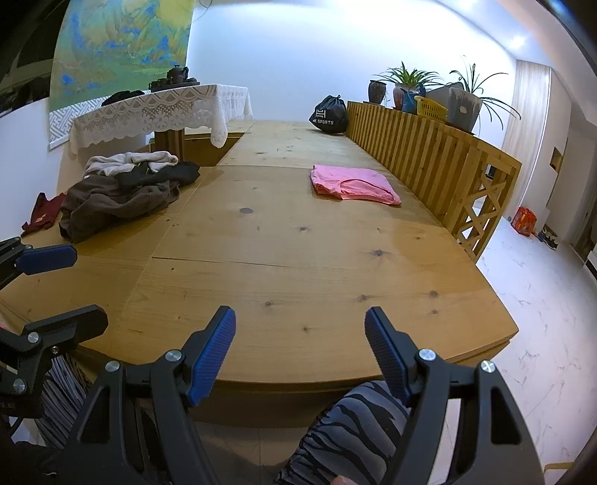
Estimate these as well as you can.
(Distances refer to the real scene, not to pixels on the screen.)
Prompt: The spot at x=286, y=337 is how far from the spot at x=187, y=207?
Response: 0.386 metres

Prompt: What depth would a depth sensor at the camera report for the spot at x=221, y=197?
Response: 0.543 metres

Prompt: Along the viewing direction, how far away is the spot at x=207, y=224?
Response: 0.444 metres

Prompt: Is the spot at x=187, y=207 located more distant from the camera compared to the spot at x=268, y=346?
Response: yes

Prompt: Range to the spot at x=203, y=125?
Response: 0.630 metres

Prompt: depth check: the spot at x=462, y=221 beyond the spot at x=286, y=337?
Response: yes

